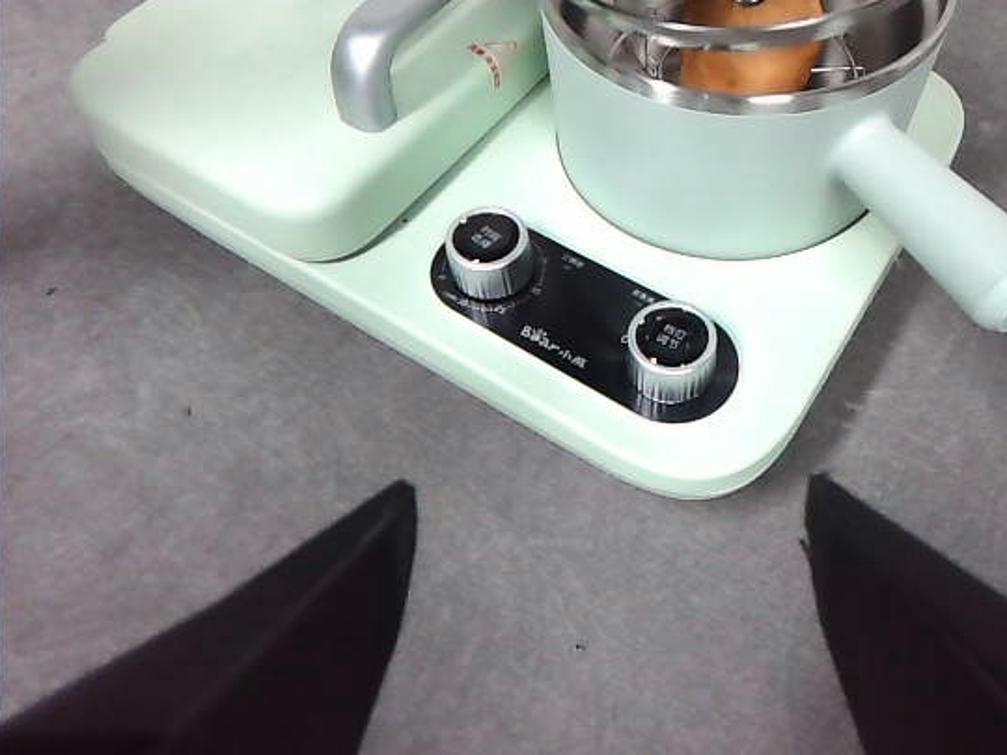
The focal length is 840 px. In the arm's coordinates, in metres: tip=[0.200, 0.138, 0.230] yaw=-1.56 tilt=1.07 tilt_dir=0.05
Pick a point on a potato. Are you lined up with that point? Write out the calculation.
Potato: at (750, 6)
Spot straight below the gripper: below the image
Gap right in the image: about 0.049 m
Gap up in the image: about 0.231 m
Image right, in the arm's axes = (cos(yaw), sin(yaw)) = (cos(-1.56), sin(-1.56)) = (0.011, -1.000)
Image up, in the arm's axes = (-sin(yaw), cos(yaw)) = (1.000, 0.011)
Move = gap right * image right + gap up * image up = 0.049 * (0.011, -1.000) + 0.231 * (1.000, 0.011) = (0.232, -0.046) m
New position = tip + move = (0.200, 0.138) + (0.232, -0.046) = (0.432, 0.092) m
Distance to move = sqrt(0.232^2 + (-0.046)^2) = 0.237 m
Lined up (within 0.02 m)? 0.237 >= 0.02, so no
